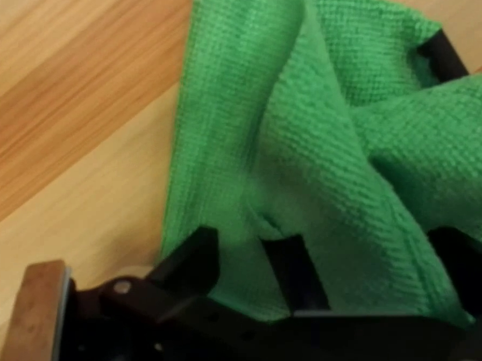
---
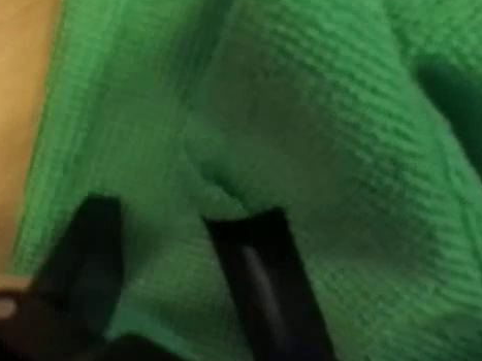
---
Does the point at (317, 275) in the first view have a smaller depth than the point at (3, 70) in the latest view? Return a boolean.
true
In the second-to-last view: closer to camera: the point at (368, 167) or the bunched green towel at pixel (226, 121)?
the point at (368, 167)
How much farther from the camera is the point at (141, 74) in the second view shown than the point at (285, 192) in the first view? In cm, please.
2.3 centimetres
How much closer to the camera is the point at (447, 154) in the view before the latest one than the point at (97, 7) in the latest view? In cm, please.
3.1 centimetres
